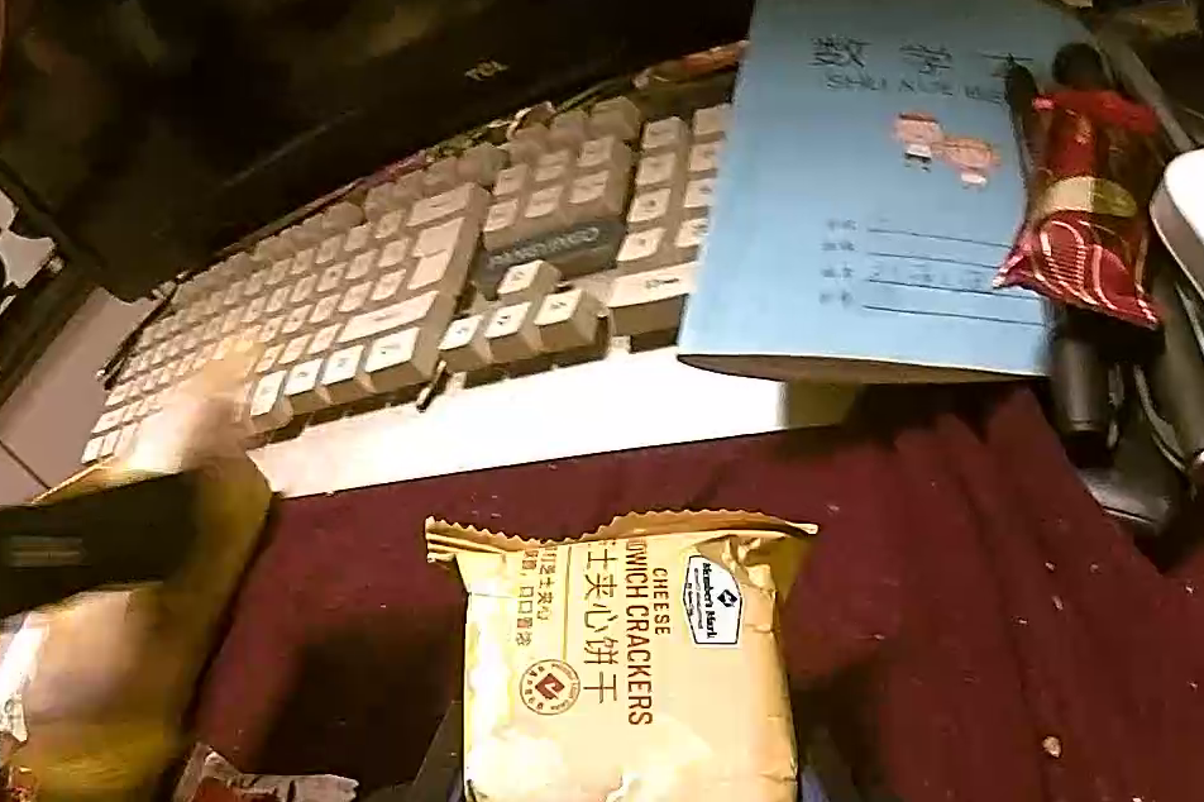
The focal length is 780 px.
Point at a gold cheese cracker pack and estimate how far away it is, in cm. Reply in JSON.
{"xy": [629, 741], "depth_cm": 10.4}
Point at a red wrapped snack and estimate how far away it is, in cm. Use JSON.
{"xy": [1084, 210], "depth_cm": 13.2}
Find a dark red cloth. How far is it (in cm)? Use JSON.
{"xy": [1052, 666], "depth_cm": 12.6}
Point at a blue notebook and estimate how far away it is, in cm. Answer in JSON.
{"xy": [875, 197], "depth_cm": 18.0}
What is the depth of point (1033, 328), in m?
0.15
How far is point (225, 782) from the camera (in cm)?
18.4
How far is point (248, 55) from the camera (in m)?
0.28
